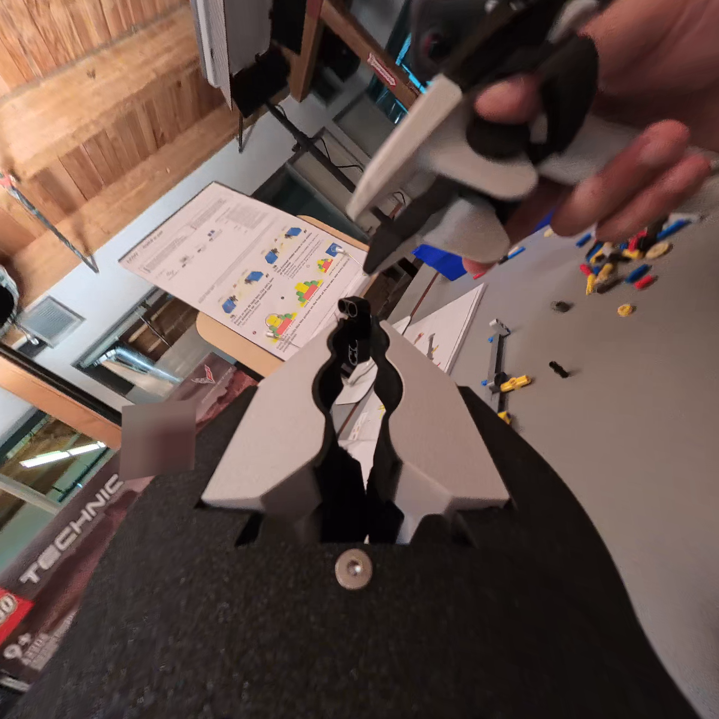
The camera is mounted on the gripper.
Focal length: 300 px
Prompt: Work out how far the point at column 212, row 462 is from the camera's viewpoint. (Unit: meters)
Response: 0.07 meters

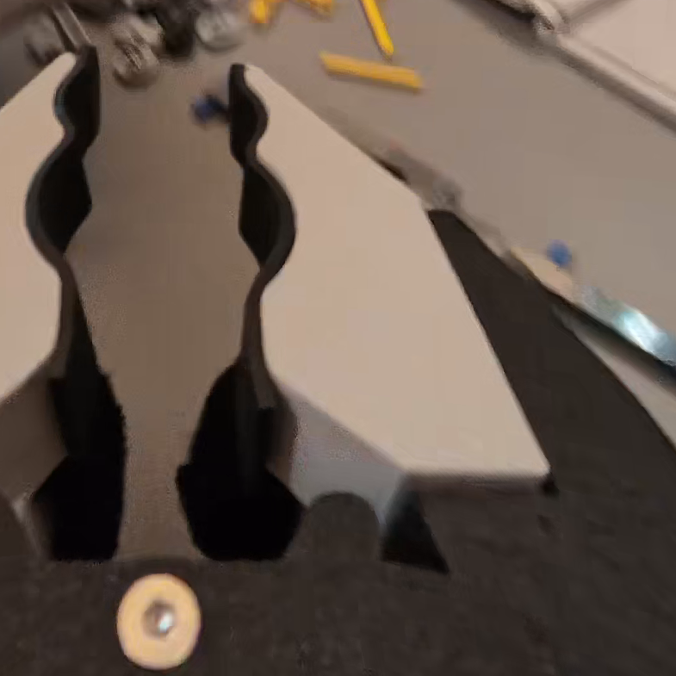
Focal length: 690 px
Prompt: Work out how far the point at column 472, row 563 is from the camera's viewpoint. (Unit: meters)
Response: 0.07 meters

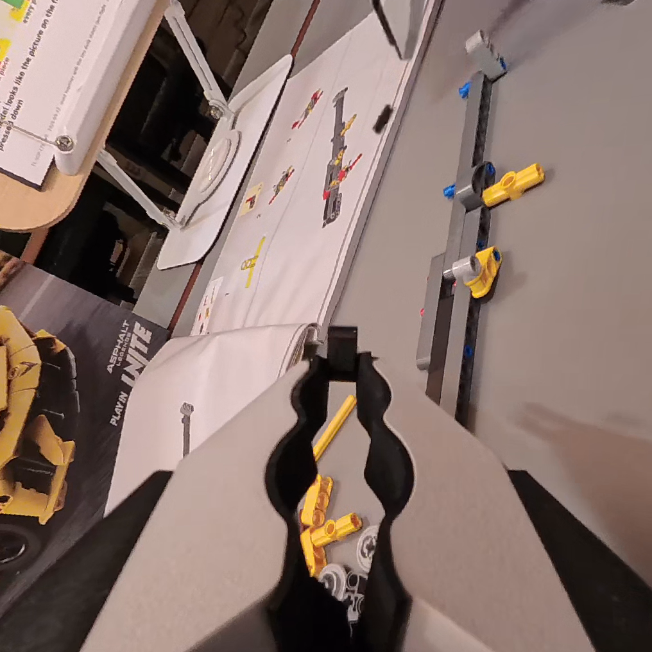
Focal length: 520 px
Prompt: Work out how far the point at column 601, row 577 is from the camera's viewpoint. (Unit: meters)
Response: 0.07 meters

